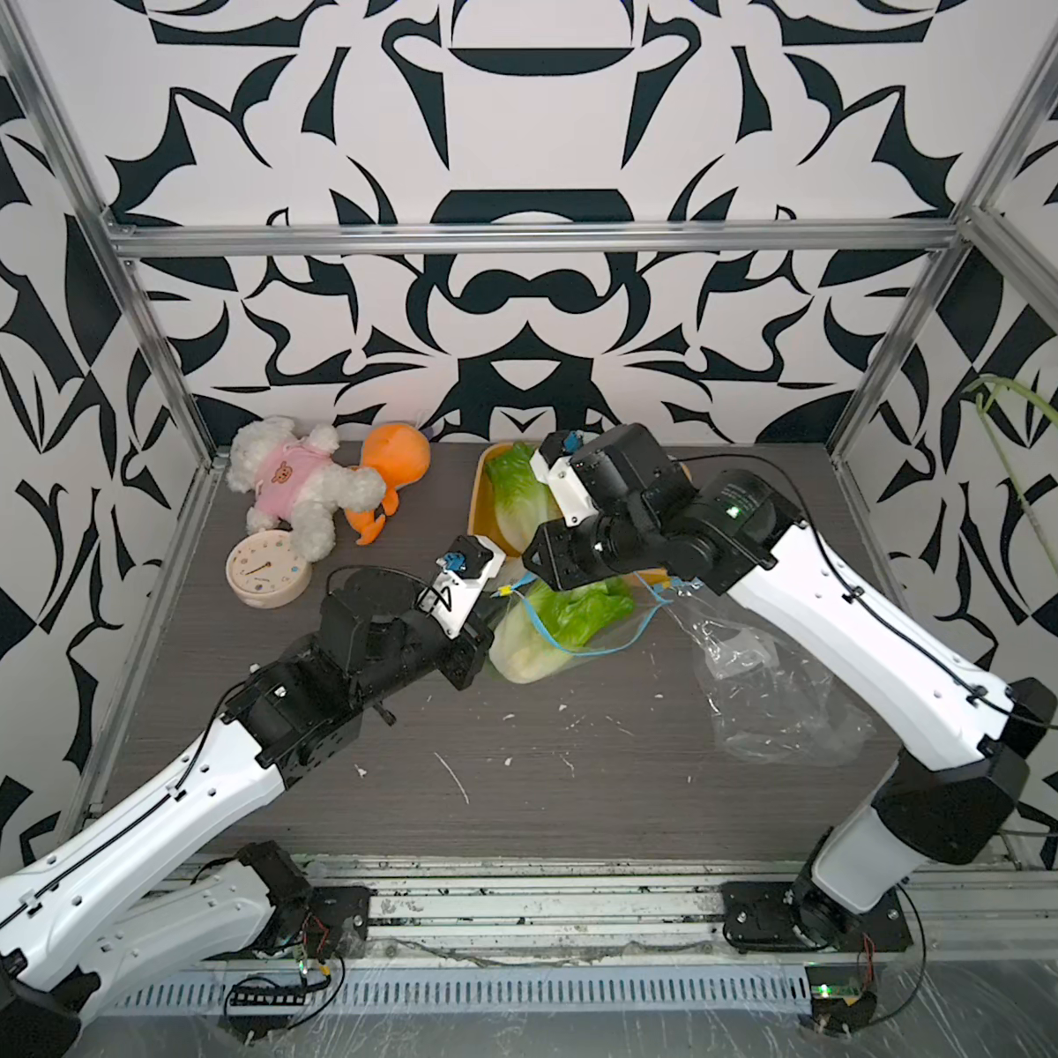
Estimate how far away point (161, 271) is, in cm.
100.7
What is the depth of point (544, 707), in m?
0.92
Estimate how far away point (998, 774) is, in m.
0.41
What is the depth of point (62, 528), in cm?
87.2
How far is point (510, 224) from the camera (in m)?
0.94
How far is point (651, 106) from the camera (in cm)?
83.9
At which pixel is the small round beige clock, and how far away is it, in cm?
(264, 569), 102.0 cm
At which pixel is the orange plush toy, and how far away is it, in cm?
(399, 453), 111.9 cm
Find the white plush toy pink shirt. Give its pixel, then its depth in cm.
(293, 480), 106.8 cm
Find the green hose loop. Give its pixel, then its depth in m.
(1018, 390), 0.822 m
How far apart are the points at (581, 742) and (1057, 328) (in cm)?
75.4
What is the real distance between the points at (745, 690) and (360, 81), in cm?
92.5
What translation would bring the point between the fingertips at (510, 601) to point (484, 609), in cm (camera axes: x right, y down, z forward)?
-2.6, -0.1, -6.4
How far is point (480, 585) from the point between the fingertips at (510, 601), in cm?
10.9
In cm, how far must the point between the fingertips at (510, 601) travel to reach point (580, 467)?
21.6
